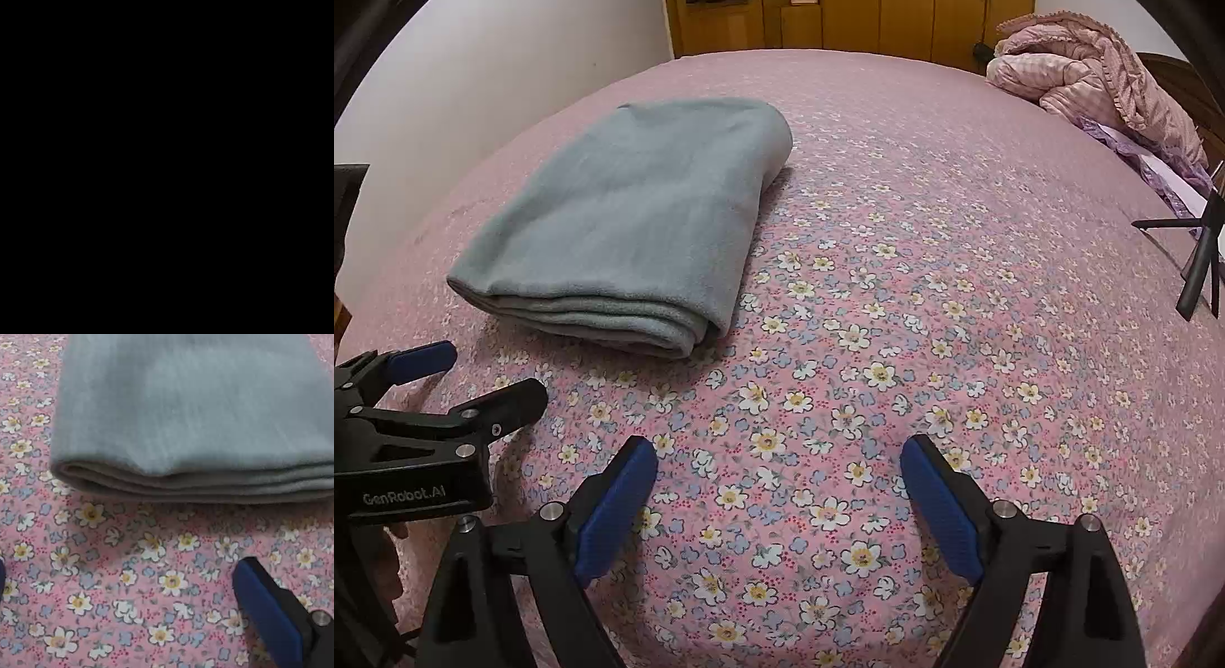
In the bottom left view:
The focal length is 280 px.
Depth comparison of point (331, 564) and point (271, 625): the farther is point (331, 564).
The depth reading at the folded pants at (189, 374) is 11 centimetres.
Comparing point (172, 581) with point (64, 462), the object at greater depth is point (172, 581).
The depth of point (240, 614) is 10 centimetres.
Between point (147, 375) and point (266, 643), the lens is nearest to point (266, 643).
